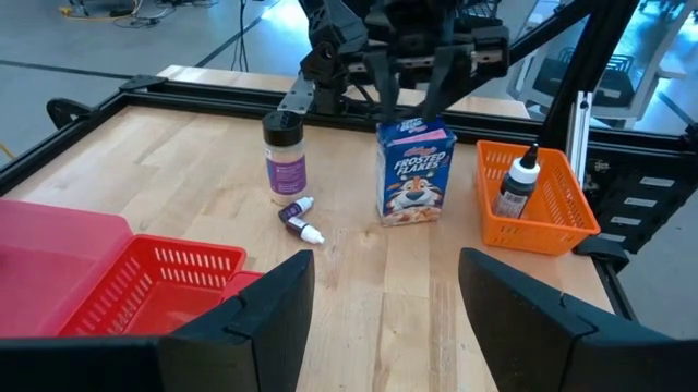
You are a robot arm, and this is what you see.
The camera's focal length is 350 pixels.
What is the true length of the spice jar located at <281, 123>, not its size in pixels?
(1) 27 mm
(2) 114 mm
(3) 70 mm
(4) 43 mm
2

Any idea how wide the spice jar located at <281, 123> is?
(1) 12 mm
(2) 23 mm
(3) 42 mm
3

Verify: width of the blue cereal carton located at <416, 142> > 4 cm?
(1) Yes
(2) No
1

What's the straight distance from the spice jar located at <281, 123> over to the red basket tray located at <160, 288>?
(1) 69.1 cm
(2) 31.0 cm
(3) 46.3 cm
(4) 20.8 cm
4

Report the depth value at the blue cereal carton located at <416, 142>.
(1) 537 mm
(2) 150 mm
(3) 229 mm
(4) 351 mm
4

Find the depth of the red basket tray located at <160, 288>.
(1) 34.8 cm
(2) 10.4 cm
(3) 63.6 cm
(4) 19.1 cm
1

